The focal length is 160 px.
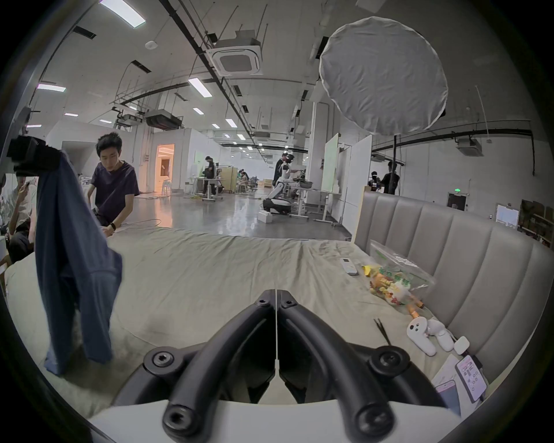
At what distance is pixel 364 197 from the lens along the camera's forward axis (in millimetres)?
915

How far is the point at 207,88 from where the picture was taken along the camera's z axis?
11.118ft

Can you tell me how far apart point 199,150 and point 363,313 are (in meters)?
7.807

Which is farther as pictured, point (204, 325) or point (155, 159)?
point (155, 159)

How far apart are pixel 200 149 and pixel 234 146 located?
61.51 inches

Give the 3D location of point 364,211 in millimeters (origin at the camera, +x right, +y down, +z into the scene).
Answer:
(528, -63, 897)

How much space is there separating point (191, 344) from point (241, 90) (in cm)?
776.5

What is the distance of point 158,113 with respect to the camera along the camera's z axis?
13.611 ft

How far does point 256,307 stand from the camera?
8.4 cm

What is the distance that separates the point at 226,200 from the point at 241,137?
3475 millimetres

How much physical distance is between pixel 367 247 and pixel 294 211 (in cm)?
354.6

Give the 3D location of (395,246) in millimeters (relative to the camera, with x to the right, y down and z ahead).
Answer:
(523, 109, 599)

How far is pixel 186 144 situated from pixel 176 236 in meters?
6.680

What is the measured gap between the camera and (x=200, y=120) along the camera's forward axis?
19.637 ft

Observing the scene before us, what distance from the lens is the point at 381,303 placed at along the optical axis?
433 millimetres

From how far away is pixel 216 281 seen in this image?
507 mm

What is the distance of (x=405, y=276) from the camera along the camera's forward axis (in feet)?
1.180

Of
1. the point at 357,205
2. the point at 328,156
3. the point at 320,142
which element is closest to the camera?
the point at 357,205

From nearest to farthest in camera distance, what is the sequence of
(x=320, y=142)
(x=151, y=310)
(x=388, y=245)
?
(x=151, y=310)
(x=388, y=245)
(x=320, y=142)

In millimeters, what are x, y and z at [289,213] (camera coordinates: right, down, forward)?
(308, -194, 4069)

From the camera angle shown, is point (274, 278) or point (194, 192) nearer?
point (274, 278)

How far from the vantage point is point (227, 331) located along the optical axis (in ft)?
0.202

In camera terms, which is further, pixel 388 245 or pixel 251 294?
pixel 388 245
